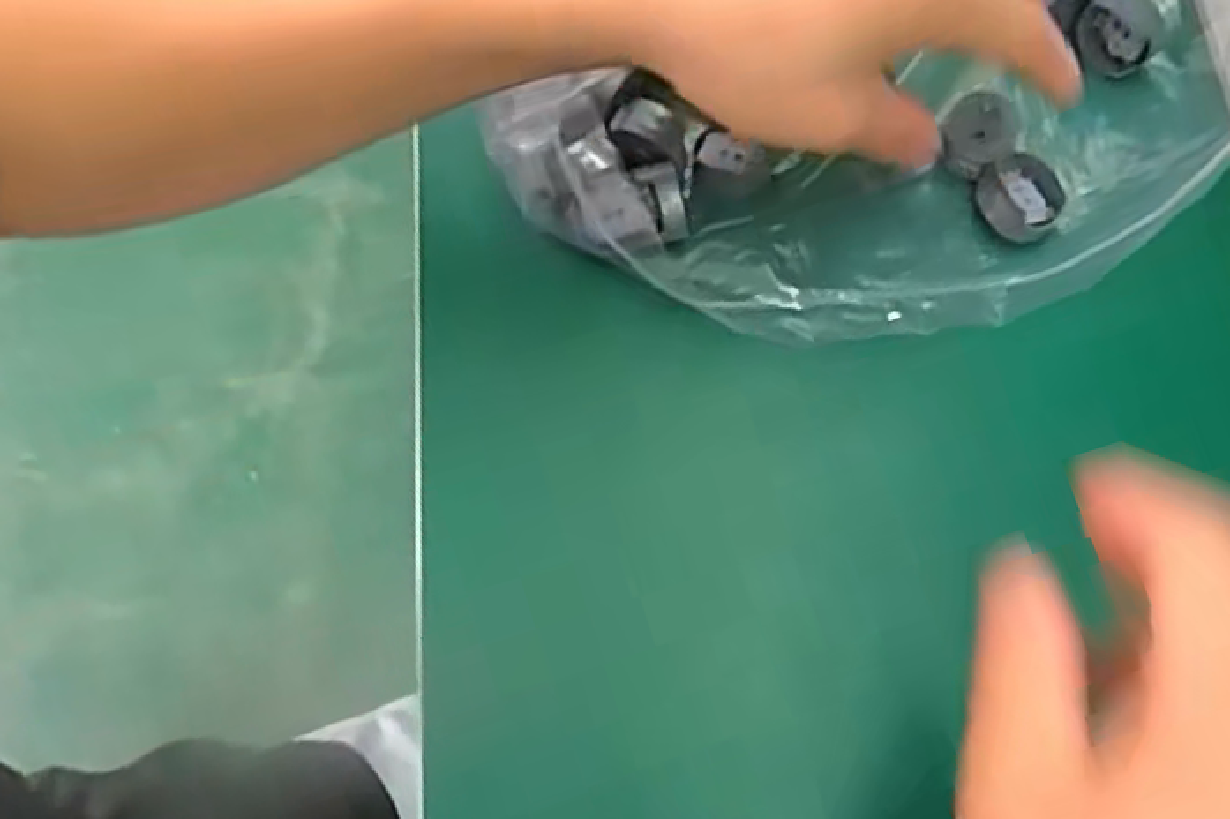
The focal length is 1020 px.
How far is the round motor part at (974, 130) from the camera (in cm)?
35.6
